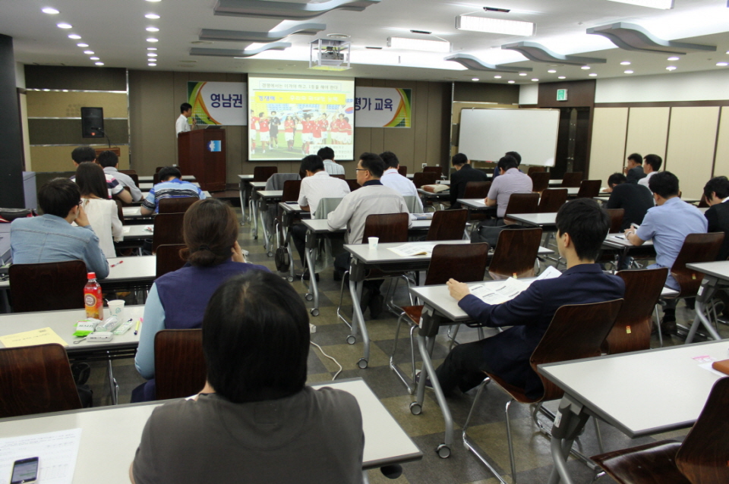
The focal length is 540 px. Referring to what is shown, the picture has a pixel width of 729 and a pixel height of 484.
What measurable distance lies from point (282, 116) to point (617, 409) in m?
12.0

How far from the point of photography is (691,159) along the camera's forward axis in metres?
10.5

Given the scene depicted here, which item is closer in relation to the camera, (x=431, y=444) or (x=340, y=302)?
(x=431, y=444)

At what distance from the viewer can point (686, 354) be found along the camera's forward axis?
91.3 inches

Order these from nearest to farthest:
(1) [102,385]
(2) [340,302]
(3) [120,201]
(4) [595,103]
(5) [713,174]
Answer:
(1) [102,385] → (2) [340,302] → (3) [120,201] → (5) [713,174] → (4) [595,103]

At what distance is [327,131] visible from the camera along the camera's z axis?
13344mm

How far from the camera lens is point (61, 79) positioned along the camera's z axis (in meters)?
11.5

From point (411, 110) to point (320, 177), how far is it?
30.6 ft

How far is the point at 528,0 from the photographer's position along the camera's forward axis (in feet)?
19.4

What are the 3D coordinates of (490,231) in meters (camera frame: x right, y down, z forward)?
(1.32, -0.11, 5.62)

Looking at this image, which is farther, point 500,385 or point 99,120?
point 99,120

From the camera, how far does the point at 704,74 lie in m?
10.3

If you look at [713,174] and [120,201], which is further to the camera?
[713,174]

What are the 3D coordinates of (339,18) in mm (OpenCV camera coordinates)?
(-309, -2801, 6723)

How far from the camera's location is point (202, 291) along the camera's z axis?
1987 mm

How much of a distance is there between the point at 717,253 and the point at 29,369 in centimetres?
456

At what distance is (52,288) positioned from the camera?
9.32 feet

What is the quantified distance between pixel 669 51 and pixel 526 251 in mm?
5148

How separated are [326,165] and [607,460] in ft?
19.9

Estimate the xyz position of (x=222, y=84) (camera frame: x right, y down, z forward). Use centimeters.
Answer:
(-333, -369, 1255)

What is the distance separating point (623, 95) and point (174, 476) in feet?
42.6

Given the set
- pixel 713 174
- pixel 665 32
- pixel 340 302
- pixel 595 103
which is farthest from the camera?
pixel 595 103

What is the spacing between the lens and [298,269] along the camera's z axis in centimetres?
628
